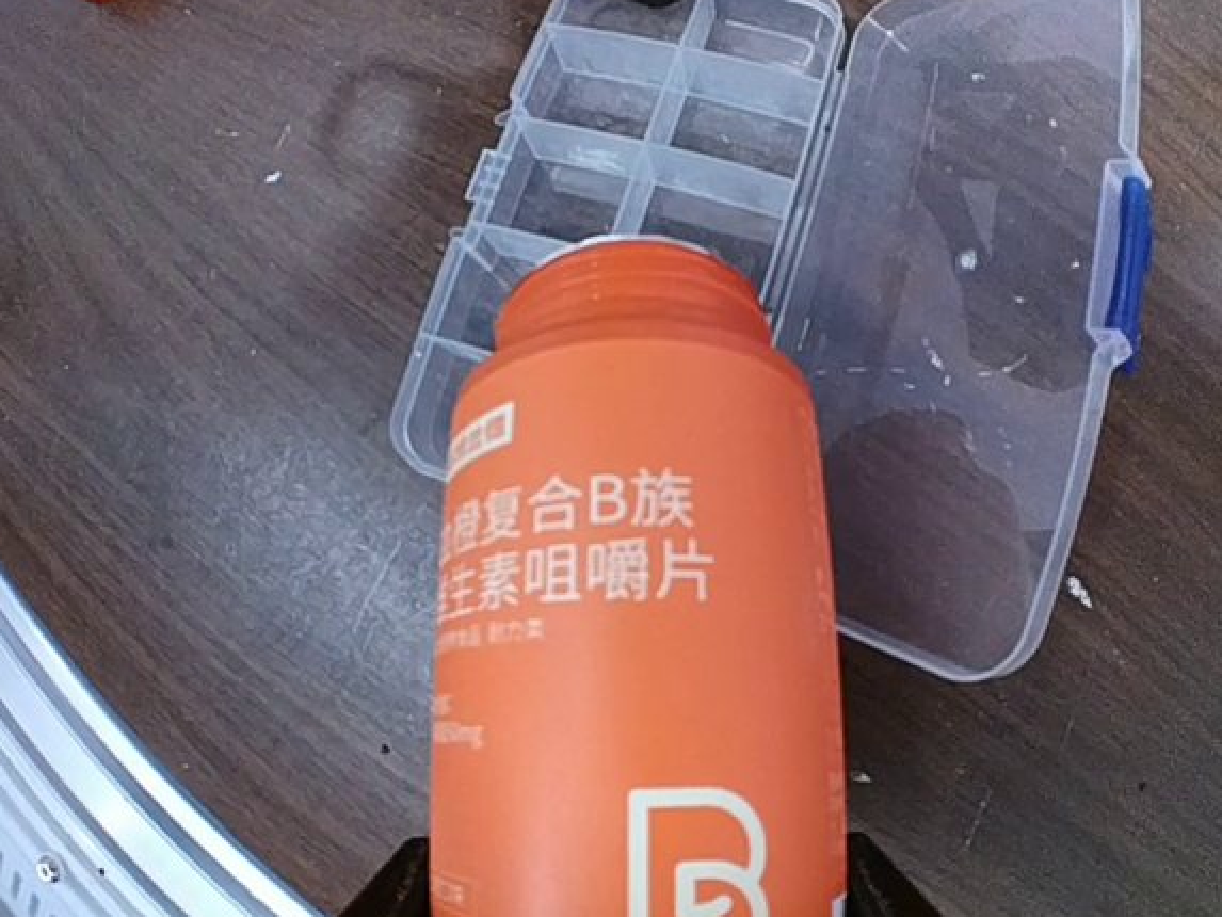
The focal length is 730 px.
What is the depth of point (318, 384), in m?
0.161
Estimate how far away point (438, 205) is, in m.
0.158
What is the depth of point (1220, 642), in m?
0.133
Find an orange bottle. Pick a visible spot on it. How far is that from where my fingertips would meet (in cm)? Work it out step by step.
Where the fingertips would meet: at (635, 875), depth ~ 9.2 cm
Orange bottle: at (640, 824), depth ~ 6.4 cm
Ahead = object depth - fingertip depth = 6.4 - 9.2 = -2.8 cm
Right of the fingertips ~ 0.0 cm
Down from the fingertips ~ -2.3 cm
Straight-line distance = sqrt(ahead**2 + right**2 + down**2) = sqrt((-2.8)**2 + 0.0**2 + (-2.3)**2) = 3.6 cm
